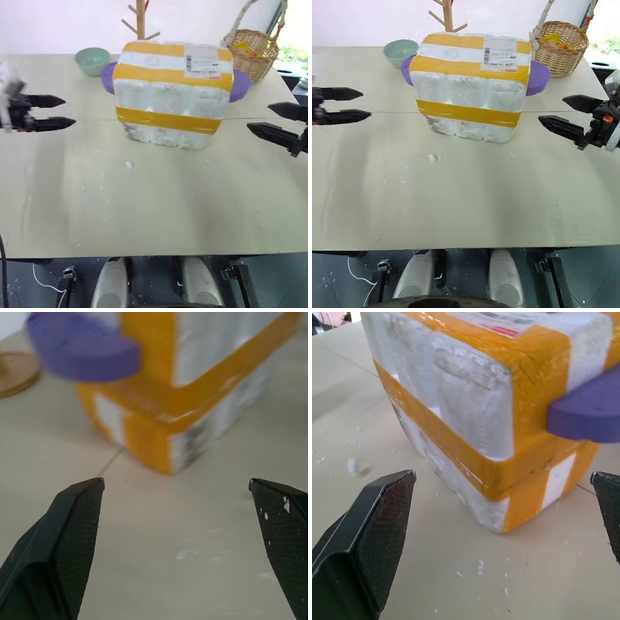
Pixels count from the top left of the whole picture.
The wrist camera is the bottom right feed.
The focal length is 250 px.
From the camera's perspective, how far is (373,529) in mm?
65

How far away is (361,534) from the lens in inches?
2.38

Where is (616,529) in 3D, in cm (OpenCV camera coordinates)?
(5.0, 2.2, 8.4)

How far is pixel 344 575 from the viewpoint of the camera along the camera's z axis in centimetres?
5.9

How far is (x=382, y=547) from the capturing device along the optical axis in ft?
0.23

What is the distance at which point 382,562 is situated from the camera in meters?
0.07

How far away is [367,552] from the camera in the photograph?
0.06m

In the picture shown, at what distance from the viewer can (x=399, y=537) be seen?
8.2cm

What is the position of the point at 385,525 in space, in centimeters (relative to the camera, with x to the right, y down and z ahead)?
(-2.3, 1.7, 7.2)

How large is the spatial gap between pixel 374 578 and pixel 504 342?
108 mm

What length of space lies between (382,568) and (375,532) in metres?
0.01

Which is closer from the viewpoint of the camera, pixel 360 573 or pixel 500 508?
pixel 360 573

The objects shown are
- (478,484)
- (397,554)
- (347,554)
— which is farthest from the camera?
(478,484)

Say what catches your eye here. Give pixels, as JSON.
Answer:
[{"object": "box", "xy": [477, 408]}]

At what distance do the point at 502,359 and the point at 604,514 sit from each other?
0.07 metres

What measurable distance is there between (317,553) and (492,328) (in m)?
0.12

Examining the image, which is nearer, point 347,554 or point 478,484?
point 347,554

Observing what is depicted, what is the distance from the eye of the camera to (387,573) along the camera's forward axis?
0.237 feet
